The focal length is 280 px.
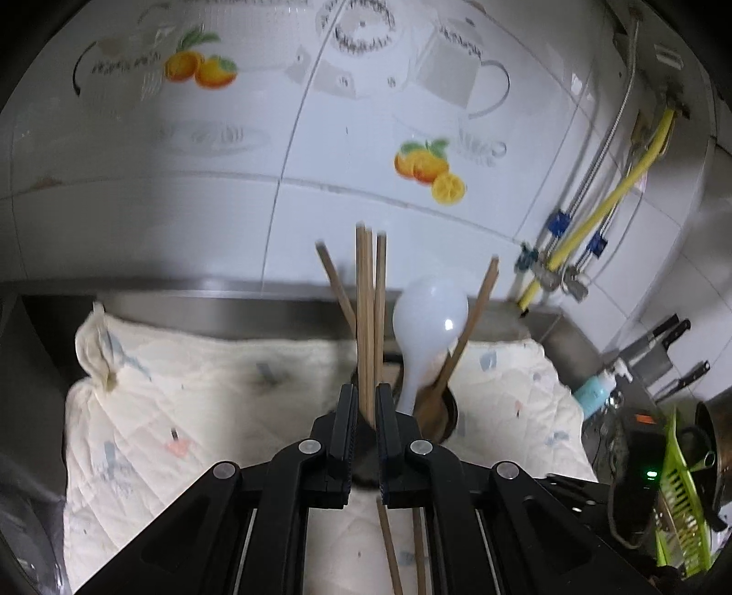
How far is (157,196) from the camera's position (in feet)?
0.595

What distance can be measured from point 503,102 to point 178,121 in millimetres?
319

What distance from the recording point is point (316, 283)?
31.2 cm

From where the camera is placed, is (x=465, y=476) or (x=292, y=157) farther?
(x=292, y=157)

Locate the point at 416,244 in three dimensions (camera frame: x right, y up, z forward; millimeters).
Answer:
(59, 86, 324)

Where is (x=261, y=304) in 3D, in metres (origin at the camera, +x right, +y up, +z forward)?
(-0.107, 0.014, 0.272)

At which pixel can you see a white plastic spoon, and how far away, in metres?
(428, 321), 0.262 metres

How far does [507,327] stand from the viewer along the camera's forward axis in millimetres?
496

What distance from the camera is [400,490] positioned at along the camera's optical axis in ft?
0.221

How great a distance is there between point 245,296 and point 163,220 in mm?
115

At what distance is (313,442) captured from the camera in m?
0.082

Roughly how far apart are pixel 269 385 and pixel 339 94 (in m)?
0.313

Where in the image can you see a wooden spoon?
(435, 403)

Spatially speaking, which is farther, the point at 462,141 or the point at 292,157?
the point at 462,141

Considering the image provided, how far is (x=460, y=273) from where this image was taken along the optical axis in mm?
384

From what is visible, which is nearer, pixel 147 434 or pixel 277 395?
pixel 147 434

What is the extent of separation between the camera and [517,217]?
34.3 centimetres

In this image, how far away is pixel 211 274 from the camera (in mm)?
257

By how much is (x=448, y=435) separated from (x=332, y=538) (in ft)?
0.492
